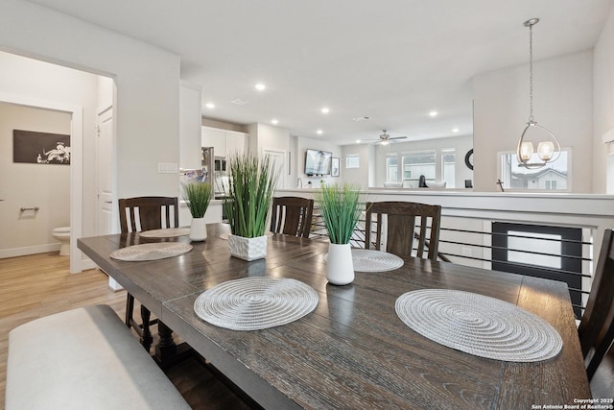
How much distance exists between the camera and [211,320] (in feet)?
2.22

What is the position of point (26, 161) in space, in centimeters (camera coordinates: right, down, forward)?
(-416, -64, 416)

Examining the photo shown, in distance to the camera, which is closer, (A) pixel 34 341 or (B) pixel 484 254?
(A) pixel 34 341

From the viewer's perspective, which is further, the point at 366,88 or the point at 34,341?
the point at 366,88

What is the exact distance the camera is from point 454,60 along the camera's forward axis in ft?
10.9

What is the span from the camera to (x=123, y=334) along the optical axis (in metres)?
1.13

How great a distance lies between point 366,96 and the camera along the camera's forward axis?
15.3 feet

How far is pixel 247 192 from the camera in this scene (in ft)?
4.01

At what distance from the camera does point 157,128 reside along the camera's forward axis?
120 inches

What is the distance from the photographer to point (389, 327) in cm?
65

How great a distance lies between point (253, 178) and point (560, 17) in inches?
126

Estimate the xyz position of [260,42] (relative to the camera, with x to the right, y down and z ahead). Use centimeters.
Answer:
(-49, -170, 295)

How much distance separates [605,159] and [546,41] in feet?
4.36

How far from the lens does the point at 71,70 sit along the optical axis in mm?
3408

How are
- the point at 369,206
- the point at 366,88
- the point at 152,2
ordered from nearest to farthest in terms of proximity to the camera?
the point at 369,206 → the point at 152,2 → the point at 366,88

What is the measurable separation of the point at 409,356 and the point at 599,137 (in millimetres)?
3790

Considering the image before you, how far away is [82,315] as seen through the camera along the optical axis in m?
1.26

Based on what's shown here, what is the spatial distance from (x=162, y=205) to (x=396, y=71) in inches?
127

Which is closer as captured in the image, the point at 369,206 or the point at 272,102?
the point at 369,206

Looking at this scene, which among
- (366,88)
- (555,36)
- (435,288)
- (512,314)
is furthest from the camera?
(366,88)

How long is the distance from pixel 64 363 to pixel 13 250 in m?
4.66

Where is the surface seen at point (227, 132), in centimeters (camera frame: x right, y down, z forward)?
(-172, -158, 610)

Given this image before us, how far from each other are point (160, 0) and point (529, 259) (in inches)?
177
